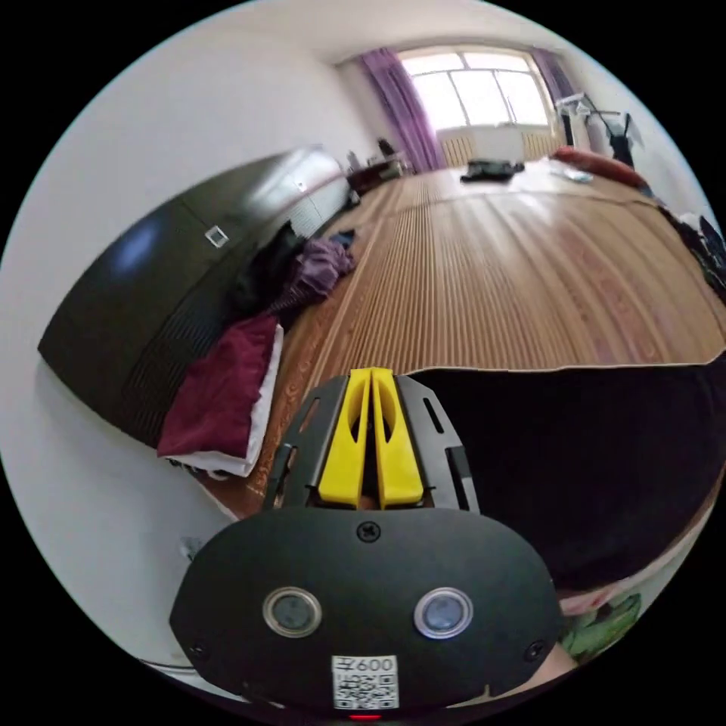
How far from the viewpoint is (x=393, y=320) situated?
0.63 meters

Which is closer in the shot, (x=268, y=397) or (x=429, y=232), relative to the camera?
(x=268, y=397)

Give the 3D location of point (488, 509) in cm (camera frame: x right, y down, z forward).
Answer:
(19.3, 21.7, 26.0)

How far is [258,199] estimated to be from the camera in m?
1.23

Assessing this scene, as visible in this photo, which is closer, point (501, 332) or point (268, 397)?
point (501, 332)

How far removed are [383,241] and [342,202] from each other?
193.2 centimetres

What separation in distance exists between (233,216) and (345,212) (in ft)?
4.25

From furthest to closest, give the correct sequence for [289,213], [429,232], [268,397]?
[289,213] > [429,232] > [268,397]

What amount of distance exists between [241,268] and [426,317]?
3.860ft

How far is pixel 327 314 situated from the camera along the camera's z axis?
78.8 centimetres

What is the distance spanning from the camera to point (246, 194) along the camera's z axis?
3.716 ft

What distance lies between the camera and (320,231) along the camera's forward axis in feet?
6.14

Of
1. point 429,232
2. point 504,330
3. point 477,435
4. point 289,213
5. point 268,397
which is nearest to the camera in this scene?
point 477,435

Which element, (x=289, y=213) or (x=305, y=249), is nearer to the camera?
(x=305, y=249)

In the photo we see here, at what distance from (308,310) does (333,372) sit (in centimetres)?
41.2

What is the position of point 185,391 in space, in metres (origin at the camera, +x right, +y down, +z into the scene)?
(-0.806, 0.092, 0.756)

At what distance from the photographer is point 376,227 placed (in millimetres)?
1133

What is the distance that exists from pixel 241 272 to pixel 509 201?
5.144ft

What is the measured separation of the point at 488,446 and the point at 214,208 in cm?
182.2

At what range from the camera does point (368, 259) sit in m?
0.91

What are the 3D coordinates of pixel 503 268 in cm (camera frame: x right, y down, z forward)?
(44.6, -32.8, 56.0)

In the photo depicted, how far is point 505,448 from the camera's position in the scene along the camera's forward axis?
29.6 cm

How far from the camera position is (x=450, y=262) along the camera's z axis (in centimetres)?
67.9
